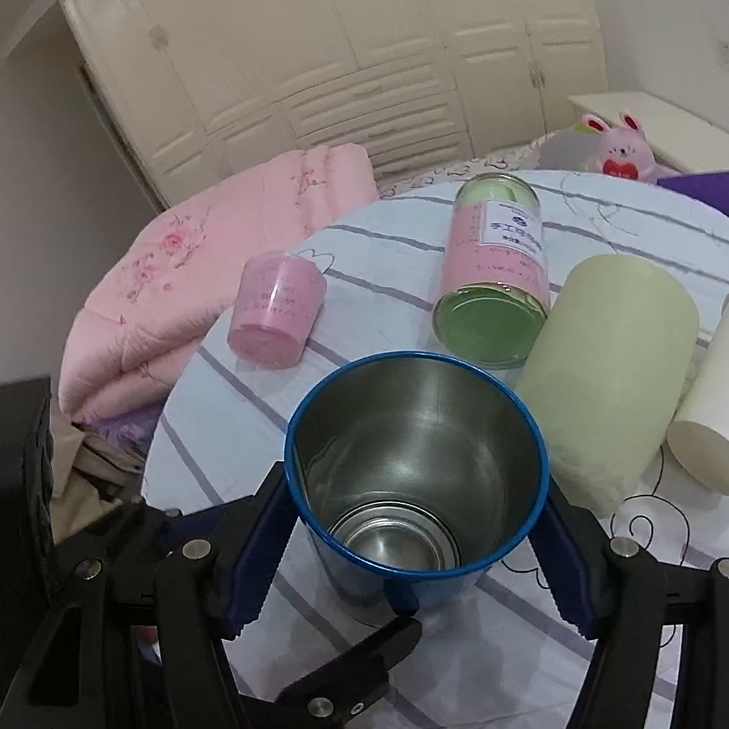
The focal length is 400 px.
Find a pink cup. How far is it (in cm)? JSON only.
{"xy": [283, 288], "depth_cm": 26.6}
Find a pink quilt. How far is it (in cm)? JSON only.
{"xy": [135, 332], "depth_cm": 74.5}
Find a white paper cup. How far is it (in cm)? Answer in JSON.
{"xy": [711, 423], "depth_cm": 12.5}
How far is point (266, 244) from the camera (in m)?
0.839
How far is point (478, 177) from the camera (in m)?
0.271
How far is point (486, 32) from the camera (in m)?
1.283
